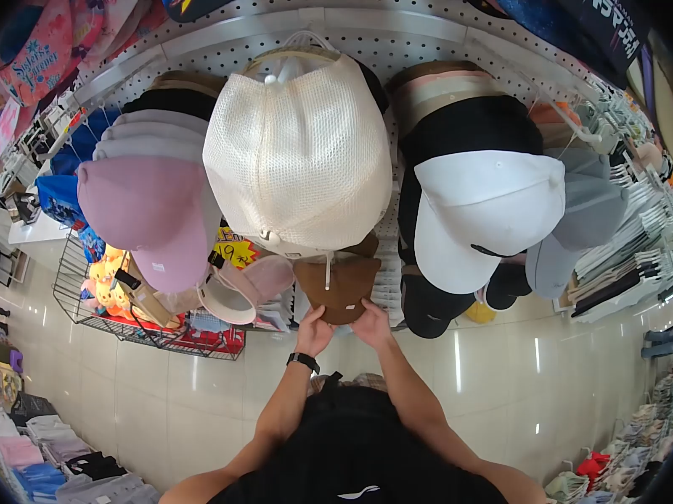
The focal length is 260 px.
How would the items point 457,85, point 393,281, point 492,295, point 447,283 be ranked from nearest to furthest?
point 457,85, point 447,283, point 492,295, point 393,281

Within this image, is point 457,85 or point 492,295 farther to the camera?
point 492,295

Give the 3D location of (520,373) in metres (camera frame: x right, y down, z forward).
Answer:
(1.587, 1.028, 1.604)

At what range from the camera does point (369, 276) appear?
1.894 ft

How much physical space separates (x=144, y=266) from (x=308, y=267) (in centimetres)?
31.4

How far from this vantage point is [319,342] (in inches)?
24.41

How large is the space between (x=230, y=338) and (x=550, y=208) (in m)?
1.655

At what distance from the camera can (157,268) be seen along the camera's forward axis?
1.004 ft

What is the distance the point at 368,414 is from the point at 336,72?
525mm

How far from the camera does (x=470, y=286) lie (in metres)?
0.317

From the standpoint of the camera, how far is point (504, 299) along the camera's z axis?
583 mm

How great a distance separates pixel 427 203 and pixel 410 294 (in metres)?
0.375

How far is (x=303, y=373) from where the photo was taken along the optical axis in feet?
1.738

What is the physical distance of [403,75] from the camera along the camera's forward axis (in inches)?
13.13

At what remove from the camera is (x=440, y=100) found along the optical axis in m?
0.251

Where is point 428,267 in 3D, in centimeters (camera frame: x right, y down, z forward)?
(12.4, 2.1, 33.1)

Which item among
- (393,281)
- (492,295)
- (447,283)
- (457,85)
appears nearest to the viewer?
(457,85)

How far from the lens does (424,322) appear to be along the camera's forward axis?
622 mm

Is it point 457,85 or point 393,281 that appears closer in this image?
point 457,85

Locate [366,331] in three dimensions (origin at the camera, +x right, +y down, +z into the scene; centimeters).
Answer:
(7.8, 20.1, 63.3)

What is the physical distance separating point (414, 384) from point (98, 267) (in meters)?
1.273

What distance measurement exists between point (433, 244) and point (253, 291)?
39.7 cm
